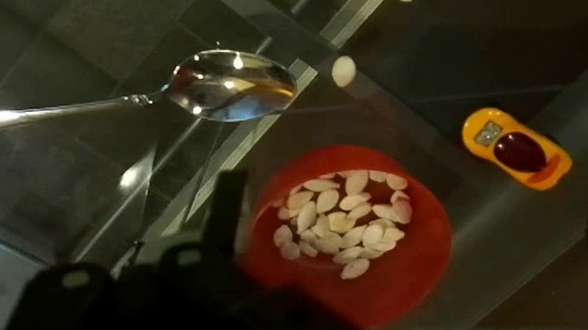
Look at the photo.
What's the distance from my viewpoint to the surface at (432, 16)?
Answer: That's 34.3 centimeters.
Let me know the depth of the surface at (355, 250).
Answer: About 41.2 centimeters from the camera.
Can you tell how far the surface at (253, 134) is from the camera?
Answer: Looks like 37.3 centimeters.
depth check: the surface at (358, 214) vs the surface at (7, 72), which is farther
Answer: The surface at (358, 214) is the more distant one.
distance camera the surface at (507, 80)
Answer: Somewhere near 37.0 centimeters.
